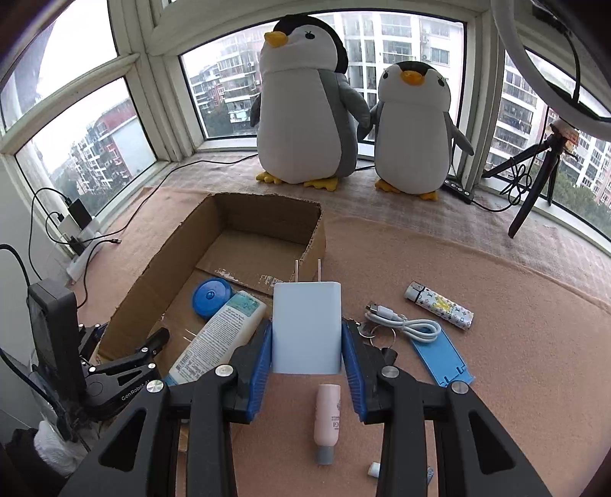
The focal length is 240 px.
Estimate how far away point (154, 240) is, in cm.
34.9
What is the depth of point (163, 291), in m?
0.25
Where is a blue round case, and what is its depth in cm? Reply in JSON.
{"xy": [211, 296], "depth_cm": 24.3}
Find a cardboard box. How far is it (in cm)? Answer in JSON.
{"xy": [244, 244], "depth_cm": 30.3}
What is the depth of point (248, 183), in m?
0.42
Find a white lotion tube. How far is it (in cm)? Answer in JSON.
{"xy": [217, 340], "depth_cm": 19.3}
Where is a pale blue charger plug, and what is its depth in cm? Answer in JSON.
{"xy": [306, 327], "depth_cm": 10.6}
